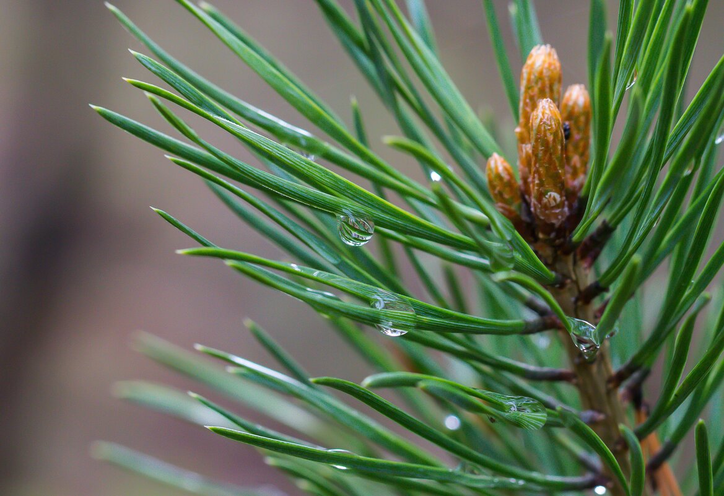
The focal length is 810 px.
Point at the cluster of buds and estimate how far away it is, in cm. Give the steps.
Position in the image: (545, 152)
Endpoints: (535, 238), (553, 49)
Size in pixels = √((553 - 535)² + (238 - 49)²) = 190 px
Actual size ≈ 2.0 cm
Distance from the camera = focal length · actual size / size in pixels = 810 · 2.0 / 190 = 8.5 cm
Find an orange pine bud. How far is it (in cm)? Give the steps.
Position in the image: (548, 163)
Endpoints: (545, 98), (549, 223)
Size in pixels = √((549 - 545)² + (223 - 98)²) = 125 px
Actual size ≈ 1.3 cm
Distance from the camera = focal length · actual size / size in pixels = 810 · 1.3 / 125 = 8.4 cm
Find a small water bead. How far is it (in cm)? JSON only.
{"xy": [519, 410], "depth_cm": 7.6}
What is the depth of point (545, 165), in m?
0.082
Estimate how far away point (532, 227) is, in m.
0.087
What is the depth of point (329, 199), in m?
0.072
